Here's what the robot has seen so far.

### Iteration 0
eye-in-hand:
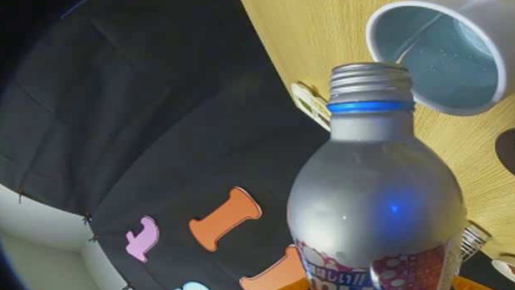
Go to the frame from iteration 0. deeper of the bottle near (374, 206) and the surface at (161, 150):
the surface at (161, 150)

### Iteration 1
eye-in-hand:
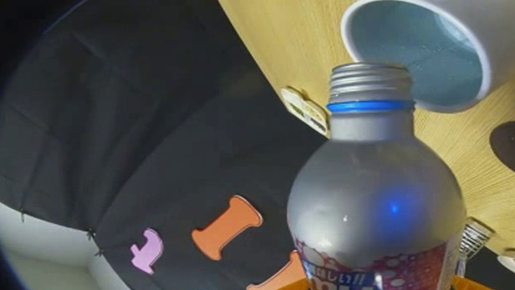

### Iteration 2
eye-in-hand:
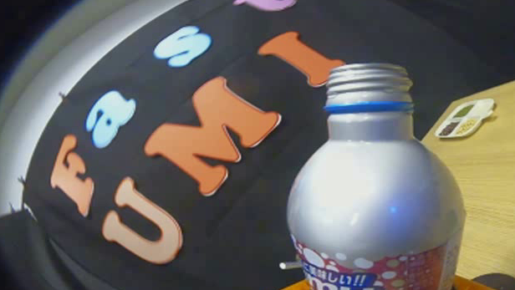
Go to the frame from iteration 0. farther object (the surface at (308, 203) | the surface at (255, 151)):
the surface at (255, 151)

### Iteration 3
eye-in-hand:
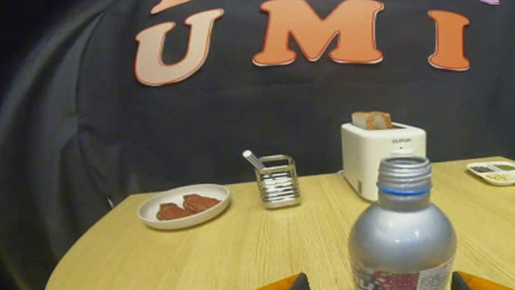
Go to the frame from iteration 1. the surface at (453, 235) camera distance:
0.07 m
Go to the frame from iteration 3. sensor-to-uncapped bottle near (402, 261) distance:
0.11 m
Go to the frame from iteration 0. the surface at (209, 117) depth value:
0.93 m
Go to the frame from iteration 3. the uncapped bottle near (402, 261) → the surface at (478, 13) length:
0.86 m
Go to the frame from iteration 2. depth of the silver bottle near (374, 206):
0.07 m
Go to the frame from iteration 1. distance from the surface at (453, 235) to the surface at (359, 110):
0.06 m
